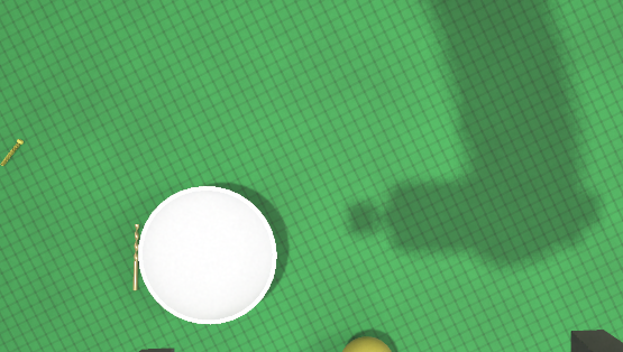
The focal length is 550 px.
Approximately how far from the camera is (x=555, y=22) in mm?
415

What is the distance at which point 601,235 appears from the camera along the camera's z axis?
411 mm

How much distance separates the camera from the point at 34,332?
1.517 ft

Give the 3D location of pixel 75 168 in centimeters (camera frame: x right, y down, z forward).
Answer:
(-18.5, -0.5, 45.8)

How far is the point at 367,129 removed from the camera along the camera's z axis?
1.417ft

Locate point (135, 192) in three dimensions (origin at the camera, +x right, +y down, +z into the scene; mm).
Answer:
(-138, 14, 453)

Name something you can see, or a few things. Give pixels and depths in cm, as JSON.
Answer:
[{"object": "bolt", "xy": [12, 151], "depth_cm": 46.0}, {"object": "bowl", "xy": [207, 255], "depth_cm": 44.2}]

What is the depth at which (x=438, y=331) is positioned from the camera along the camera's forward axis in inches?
16.76

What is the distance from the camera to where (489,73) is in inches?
16.58

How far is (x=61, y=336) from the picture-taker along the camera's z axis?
460mm

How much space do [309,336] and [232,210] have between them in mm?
118

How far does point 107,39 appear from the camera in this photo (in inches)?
17.91
